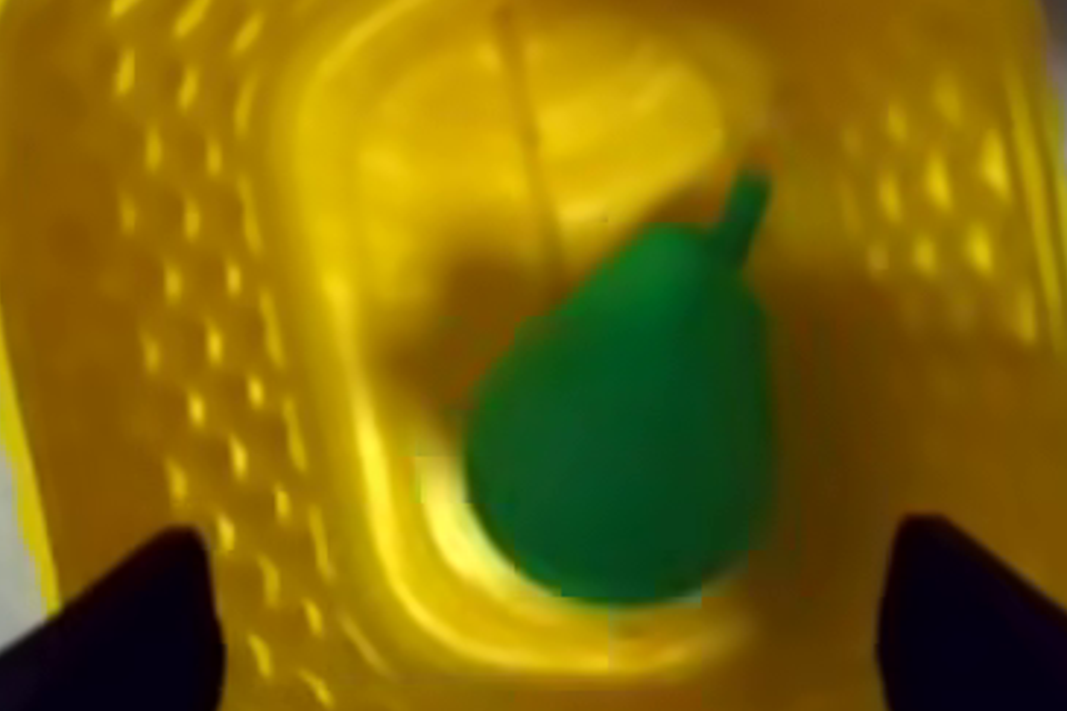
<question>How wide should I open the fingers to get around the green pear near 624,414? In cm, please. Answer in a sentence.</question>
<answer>In reality, the green pear near 624,414 is 7.0 centimeters wide.</answer>
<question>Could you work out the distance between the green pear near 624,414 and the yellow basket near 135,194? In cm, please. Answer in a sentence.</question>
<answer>A string stretched from the green pear near 624,414 to the yellow basket near 135,194 would measure 11.6 centimeters.</answer>
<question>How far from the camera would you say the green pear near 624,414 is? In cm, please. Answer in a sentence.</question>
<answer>Relative to the camera, the green pear near 624,414 sits at a depth of 25.4 centimeters.</answer>
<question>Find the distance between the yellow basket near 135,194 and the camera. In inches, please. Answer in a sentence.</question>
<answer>Looking through the camera, the yellow basket near 135,194 is about 8.6 inches away.</answer>
